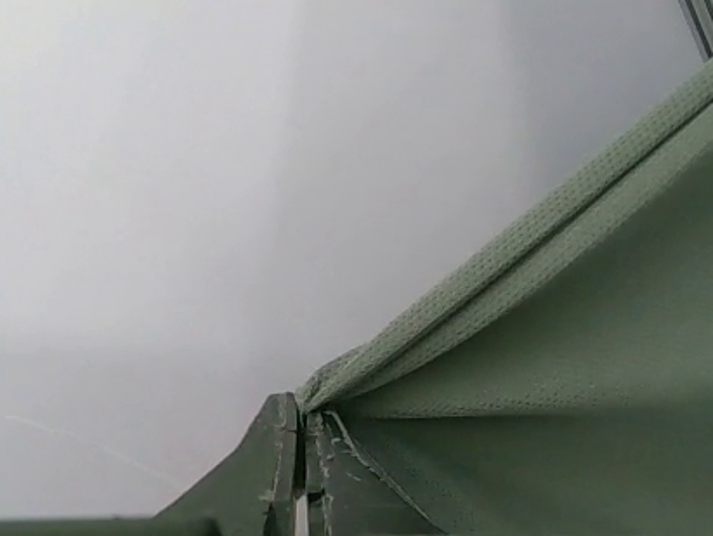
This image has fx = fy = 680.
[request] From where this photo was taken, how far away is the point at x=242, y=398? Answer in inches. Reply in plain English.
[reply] The estimated depth of the point at x=242, y=398 from the camera is 31.5 in.
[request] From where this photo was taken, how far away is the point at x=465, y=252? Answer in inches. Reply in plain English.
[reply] The estimated depth of the point at x=465, y=252 from the camera is 36.7 in.
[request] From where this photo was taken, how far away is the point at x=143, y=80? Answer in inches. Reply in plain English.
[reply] The estimated depth of the point at x=143, y=80 from the camera is 27.5 in.
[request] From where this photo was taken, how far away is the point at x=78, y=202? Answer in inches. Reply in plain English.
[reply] The estimated depth of the point at x=78, y=202 from the camera is 27.0 in.
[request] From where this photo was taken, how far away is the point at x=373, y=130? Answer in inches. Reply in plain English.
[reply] The estimated depth of the point at x=373, y=130 from the camera is 32.7 in.
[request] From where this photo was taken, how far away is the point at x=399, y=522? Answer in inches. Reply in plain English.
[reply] The estimated depth of the point at x=399, y=522 from the camera is 3.1 in.
